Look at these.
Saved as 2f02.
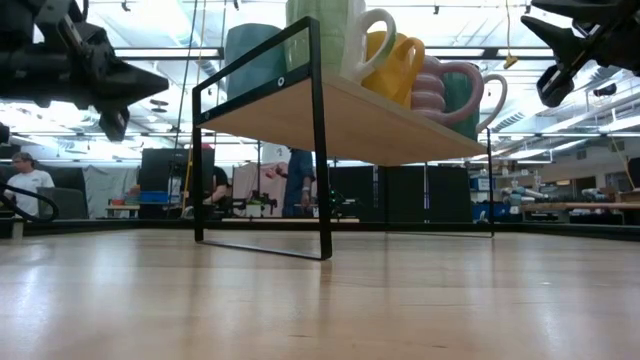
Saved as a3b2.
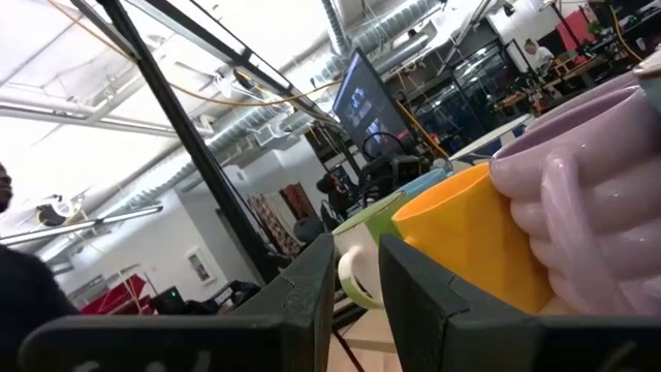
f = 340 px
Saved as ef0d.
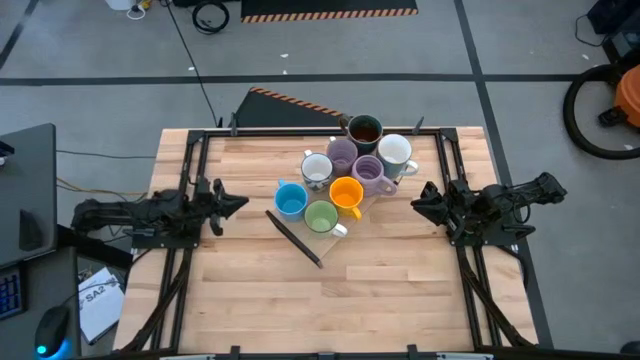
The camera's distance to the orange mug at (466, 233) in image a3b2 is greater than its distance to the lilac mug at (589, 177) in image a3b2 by 66 mm.
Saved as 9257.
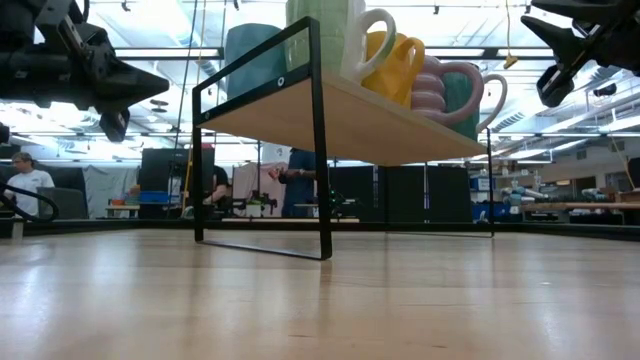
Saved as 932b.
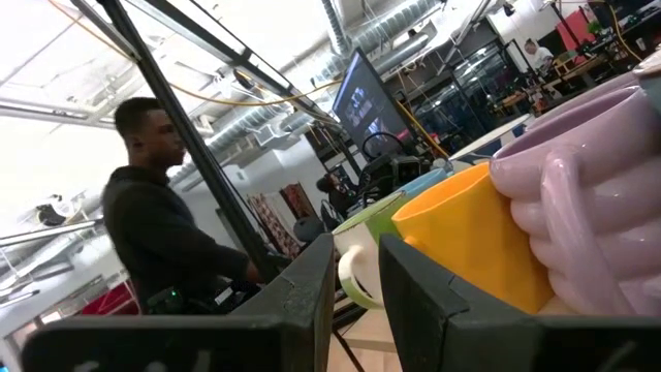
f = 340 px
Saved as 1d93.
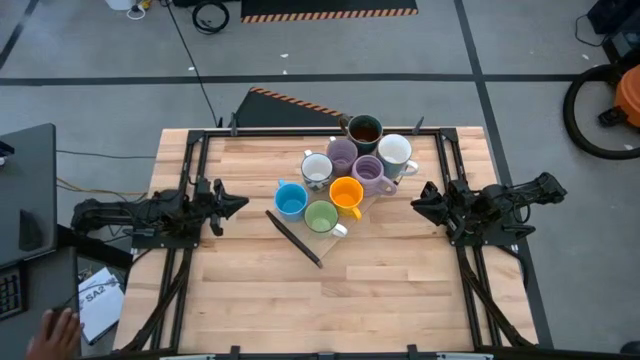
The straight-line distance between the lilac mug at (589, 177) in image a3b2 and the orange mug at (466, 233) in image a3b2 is 80 mm.
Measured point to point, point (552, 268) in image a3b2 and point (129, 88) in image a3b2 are 4054 mm apart.
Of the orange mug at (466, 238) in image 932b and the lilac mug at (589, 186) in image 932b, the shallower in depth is the lilac mug.
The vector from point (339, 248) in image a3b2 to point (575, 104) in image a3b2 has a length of 229 mm.
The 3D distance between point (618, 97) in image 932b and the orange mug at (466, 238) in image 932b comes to 113 mm.
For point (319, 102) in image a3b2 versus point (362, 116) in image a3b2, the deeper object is point (319, 102) in image a3b2.
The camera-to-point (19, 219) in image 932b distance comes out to 4218 mm.
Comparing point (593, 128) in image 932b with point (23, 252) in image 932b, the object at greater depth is point (23, 252) in image 932b.
